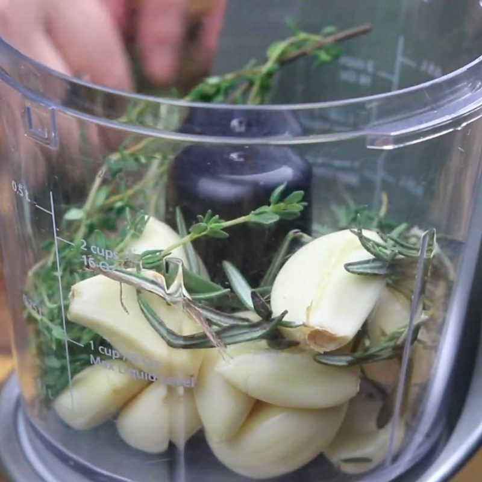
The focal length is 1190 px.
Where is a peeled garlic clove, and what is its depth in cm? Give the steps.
Position in the image: (287, 376)
Endpoints: (218, 362), (356, 391)
Apparent size = sqrt((356 - 218)^2 + (391 - 362)^2) = 141 px
Actual size ≈ 3.4 cm
Depth = focal length * actual size / apparent size = 1190 * 3.4 / 141 = 28.7 cm
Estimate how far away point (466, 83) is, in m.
0.291
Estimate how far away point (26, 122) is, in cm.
29.4
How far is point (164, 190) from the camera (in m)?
0.325
